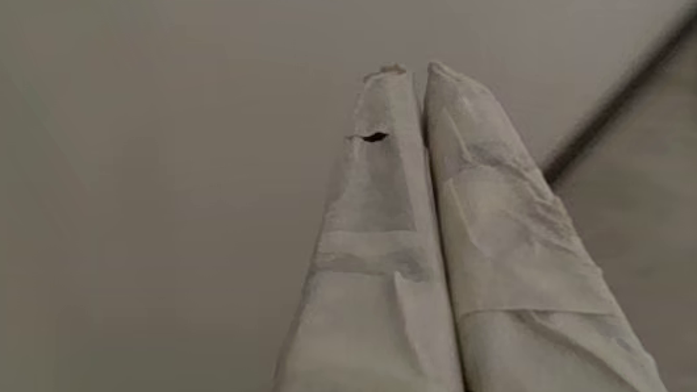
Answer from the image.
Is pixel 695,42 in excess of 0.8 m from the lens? yes
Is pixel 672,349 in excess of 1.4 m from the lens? no
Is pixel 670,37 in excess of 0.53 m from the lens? yes
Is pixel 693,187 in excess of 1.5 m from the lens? no
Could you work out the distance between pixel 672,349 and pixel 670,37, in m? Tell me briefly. Pixel 672,349 and pixel 670,37 are 0.435 m apart.
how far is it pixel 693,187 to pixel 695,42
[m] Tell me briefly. Between pixel 693,187 and pixel 695,42, the distance is 0.231 m.
